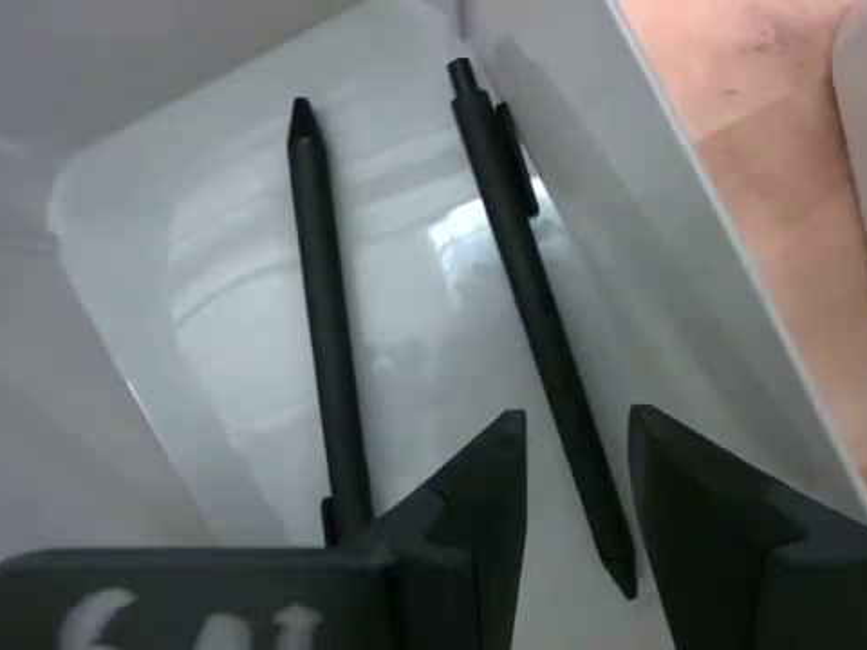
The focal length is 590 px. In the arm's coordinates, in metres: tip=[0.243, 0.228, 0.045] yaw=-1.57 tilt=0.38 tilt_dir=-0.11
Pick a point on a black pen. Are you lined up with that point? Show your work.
Black pen: at (488, 147)
Spot straight below the gripper: (553, 408)
Offset right in the picture: about -0.017 m
Offset up in the picture: about 0.067 m
Picture right, in the arm's axes = (cos(yaw), sin(yaw)) = (cos(-1.57), sin(-1.57)) = (0.001, -1.000)
Picture up, in the arm's axes = (-sin(yaw), cos(yaw)) = (1.000, 0.001)
Move = offset right * picture right + offset up * picture up = -0.017 * (0.001, -1.000) + 0.067 * (1.000, 0.001) = (0.067, 0.017) m
New position = tip + move = (0.243, 0.228) + (0.067, 0.017) = (0.310, 0.245) m
Length of the move = sqrt(0.067^2 + 0.017^2) = 0.069 m
Lined up (within 0.02 m)? 0.069 >= 0.02, so no
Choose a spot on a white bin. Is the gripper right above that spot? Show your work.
White bin: at (130, 430)
Spot straight below the gripper: (553, 408)
Offset right in the picture: about -0.109 m
Offset up in the picture: about -0.006 m
Picture right, in the arm's axes = (cos(yaw), sin(yaw)) = (cos(-1.57), sin(-1.57)) = (0.001, -1.000)
Picture up, in the arm's axes = (-sin(yaw), cos(yaw)) = (1.000, 0.001)
Move = offset right * picture right + offset up * picture up = -0.109 * (0.001, -1.000) + (-0.006) * (1.000, 0.001) = (-0.006, 0.109) m
New position = tip + move = (0.243, 0.228) + (-0.006, 0.109) = (0.237, 0.337) m
Length of the move = sqrt((-0.006)^2 + 0.109^2) = 0.109 m
Lined up (within 0.02 m)? 0.109 >= 0.02, so no
